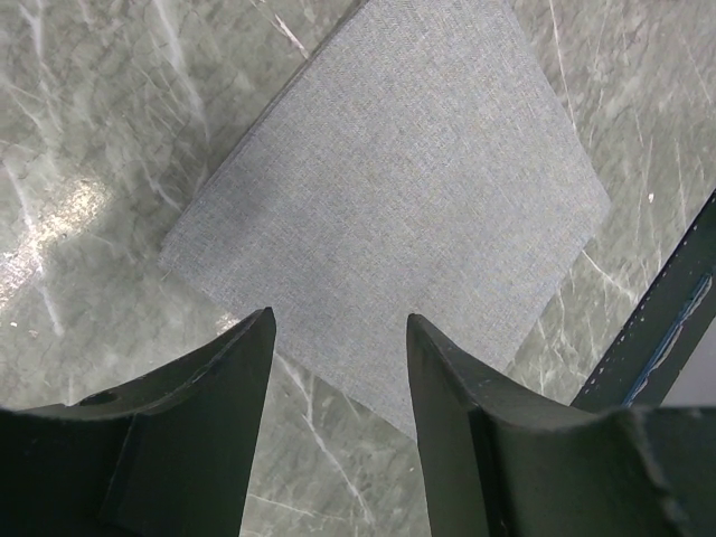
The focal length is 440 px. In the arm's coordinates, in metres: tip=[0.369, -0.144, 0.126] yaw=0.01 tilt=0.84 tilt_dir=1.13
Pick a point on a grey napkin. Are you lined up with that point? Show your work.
Grey napkin: pixel (416, 178)
Going straight down, the gripper lands at: (261, 275)
Offset right in the picture ≈ 0.102 m
Offset up in the picture ≈ 0.058 m
Picture right, in the arm's axes = (cos(yaw), sin(yaw)) = (cos(0.01), sin(0.01)) = (1.000, 0.010)
Picture up, in the arm's axes = (-sin(yaw), cos(yaw)) = (-0.010, 1.000)
Move = offset right · picture right + offset up · picture up = 0.102 · (1.000, 0.010) + 0.058 · (-0.010, 1.000) = (0.101, 0.059) m
Goal = tip + move = (0.369, -0.144) + (0.101, 0.059) = (0.470, -0.085) m
Distance to move = √(0.101² + 0.059²) = 0.117 m
Lined up (within 0.02 m)? 0.117 ≥ 0.02, so no
